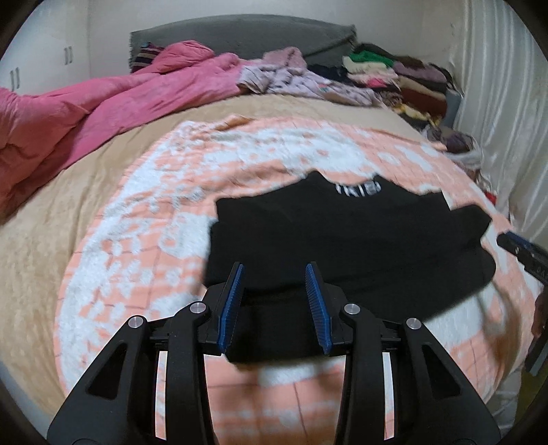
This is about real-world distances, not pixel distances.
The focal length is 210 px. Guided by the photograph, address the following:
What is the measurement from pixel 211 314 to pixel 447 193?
539mm

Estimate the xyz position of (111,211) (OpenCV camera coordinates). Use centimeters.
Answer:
(-25.2, -1.1, 25.7)

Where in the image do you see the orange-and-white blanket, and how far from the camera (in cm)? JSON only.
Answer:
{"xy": [153, 239], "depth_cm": 23.2}

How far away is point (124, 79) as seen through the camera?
63.5 cm

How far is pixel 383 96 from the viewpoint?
1254 millimetres

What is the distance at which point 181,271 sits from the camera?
20.6cm

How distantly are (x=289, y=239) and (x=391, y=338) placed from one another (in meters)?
0.165

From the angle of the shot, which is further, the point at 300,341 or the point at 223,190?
the point at 223,190

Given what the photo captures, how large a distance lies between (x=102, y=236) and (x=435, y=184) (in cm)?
66.2

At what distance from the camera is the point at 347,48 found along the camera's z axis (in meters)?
1.413

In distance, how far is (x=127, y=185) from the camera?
30.3 centimetres

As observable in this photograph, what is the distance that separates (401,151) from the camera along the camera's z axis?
1.664 feet

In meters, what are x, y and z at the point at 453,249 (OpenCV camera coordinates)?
(0.256, 0.045, 0.217)

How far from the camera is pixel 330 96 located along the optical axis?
0.803m

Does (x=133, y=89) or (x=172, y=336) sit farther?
(x=133, y=89)

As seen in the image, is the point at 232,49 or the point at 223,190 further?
the point at 232,49

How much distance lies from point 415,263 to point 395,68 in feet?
5.997

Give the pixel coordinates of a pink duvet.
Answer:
[103,110]

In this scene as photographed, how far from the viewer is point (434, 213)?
0.278 metres
